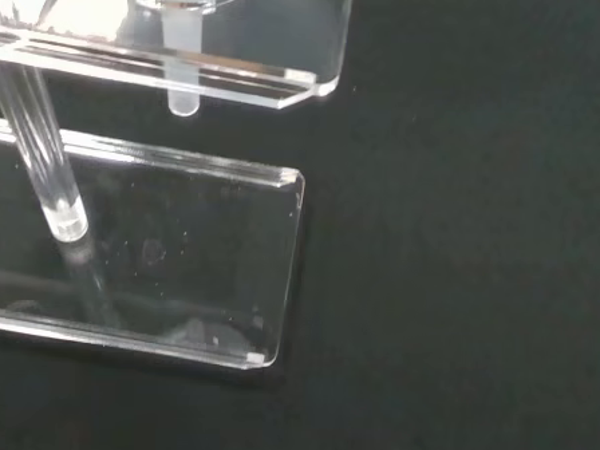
1. camera to the spot at pixel (189, 24) distance pls
[A] 11.8 centimetres
[B] 19.0 centimetres
[B] 19.0 centimetres
2. Estimate depth: the spot at pixel (533, 125).
[A] 41.5 centimetres
[B] 73.3 centimetres
[C] 23.5 centimetres
[D] 129.4 centimetres
[A] 41.5 centimetres
3. Depth of the spot at pixel (58, 277) from the viewer?
[A] 86.4 centimetres
[B] 55.2 centimetres
[C] 35.2 centimetres
[D] 135.3 centimetres
[C] 35.2 centimetres
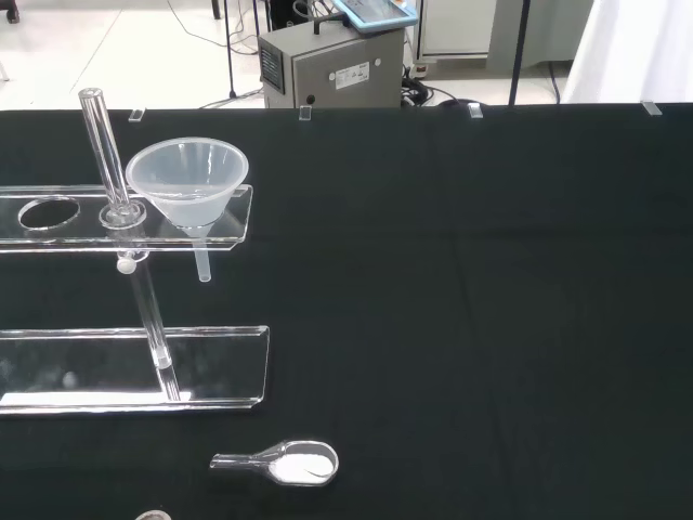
4. camera to the spot at pixel (248, 127) distance pls
[A] 55.4 centimetres
[B] 182.7 centimetres
[C] 30.5 centimetres
[D] 100.6 centimetres
[D] 100.6 centimetres
5. Estimate depth: the spot at pixel (203, 141).
[A] 52.2 centimetres
[B] 18.0 centimetres
[C] 30.6 centimetres
[A] 52.2 centimetres
6. Depth of the spot at pixel (172, 121) from the viewer?
[A] 101.7 centimetres
[B] 336.9 centimetres
[C] 613.3 centimetres
[D] 185.1 centimetres
[A] 101.7 centimetres
